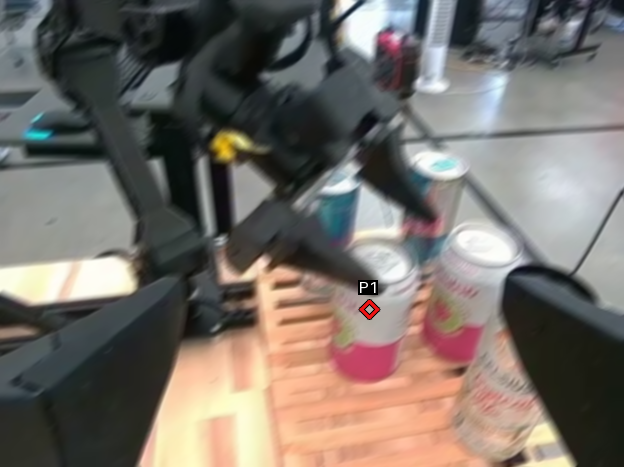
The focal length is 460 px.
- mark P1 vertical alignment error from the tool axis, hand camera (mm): down: 135
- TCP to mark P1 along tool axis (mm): 204
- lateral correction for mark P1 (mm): right: 38
